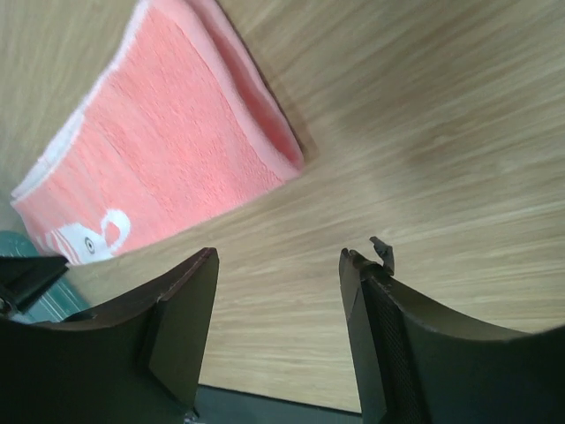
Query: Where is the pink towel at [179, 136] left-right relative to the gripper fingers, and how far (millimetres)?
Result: left 67 millimetres
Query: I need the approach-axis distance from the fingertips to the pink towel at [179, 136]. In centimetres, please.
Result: 10.2 centimetres
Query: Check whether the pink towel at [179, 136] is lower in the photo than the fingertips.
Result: no
